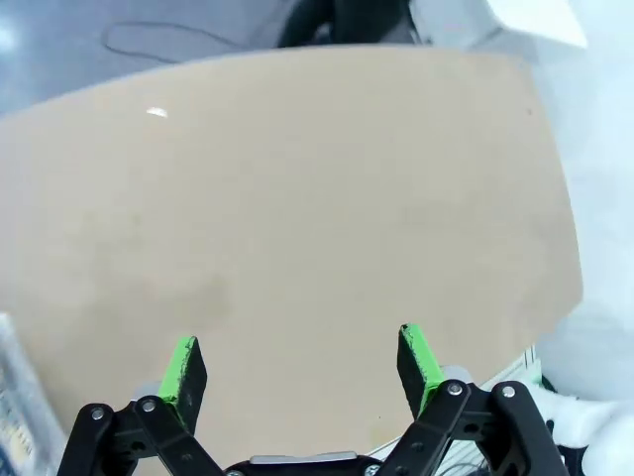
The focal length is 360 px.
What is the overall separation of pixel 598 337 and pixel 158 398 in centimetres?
158.4

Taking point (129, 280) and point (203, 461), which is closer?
point (203, 461)

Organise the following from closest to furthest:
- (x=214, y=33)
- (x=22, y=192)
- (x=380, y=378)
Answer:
(x=22, y=192) → (x=380, y=378) → (x=214, y=33)

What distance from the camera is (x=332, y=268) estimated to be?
0.462 metres

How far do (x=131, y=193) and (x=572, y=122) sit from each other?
134.1 cm

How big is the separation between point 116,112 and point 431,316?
520 mm

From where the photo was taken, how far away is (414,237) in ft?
1.659

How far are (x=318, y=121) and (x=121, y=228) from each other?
0.949 feet

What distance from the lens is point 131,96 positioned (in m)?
0.380

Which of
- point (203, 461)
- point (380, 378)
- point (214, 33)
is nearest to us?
point (203, 461)

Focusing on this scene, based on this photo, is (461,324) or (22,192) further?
(461,324)

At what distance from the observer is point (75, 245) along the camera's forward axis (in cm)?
35.1

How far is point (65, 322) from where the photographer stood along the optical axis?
34.0 centimetres

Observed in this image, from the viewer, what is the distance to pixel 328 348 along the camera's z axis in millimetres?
456

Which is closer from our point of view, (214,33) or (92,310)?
(92,310)

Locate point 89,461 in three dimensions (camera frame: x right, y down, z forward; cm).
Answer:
(-6.1, 5.3, 6.8)

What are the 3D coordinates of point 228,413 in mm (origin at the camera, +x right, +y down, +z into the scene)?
(-119, 195, 406)

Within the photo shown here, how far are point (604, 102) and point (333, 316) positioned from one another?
1.171 m

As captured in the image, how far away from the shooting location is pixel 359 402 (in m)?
0.468

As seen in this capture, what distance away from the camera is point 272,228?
1.439ft

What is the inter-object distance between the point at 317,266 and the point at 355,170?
14.1 centimetres

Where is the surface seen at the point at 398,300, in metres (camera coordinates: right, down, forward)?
(0.105, 0.063, 0.493)

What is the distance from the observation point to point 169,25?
122.1cm
